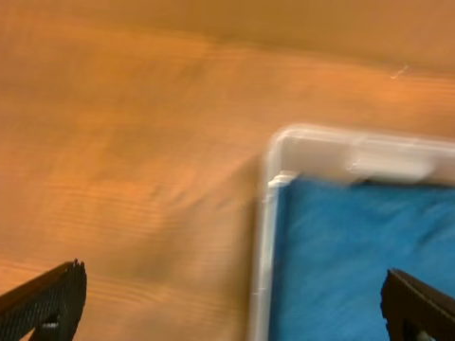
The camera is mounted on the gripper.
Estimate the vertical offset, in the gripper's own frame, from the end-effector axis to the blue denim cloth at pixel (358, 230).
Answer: 106 mm down.
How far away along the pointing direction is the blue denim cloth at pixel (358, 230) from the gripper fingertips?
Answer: 165 mm.
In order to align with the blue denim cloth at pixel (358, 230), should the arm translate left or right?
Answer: Right.
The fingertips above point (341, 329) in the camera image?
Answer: Yes.
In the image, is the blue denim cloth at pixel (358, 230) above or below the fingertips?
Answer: Above.
